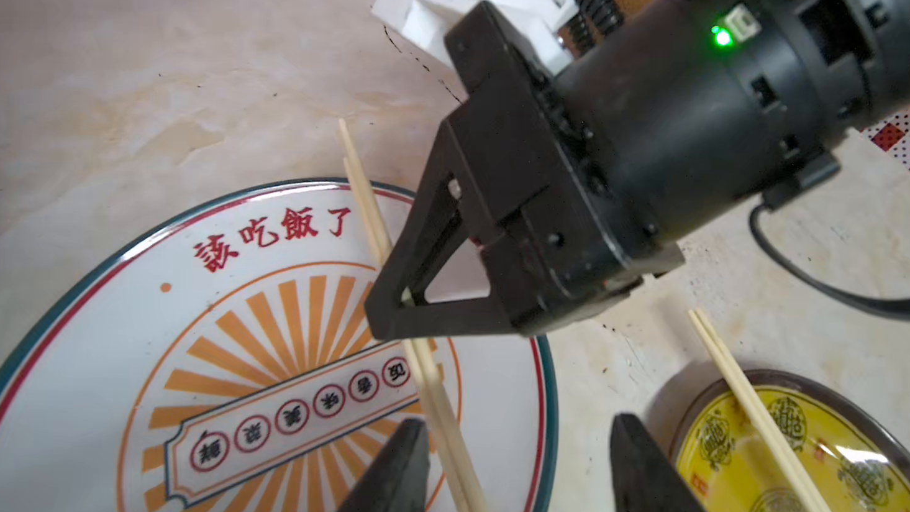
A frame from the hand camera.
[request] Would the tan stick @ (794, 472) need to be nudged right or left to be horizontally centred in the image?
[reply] left
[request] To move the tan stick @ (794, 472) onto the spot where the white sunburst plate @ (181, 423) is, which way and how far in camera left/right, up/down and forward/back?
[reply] left: 24.9 cm, then up: 2.9 cm, then back: 1.8 cm
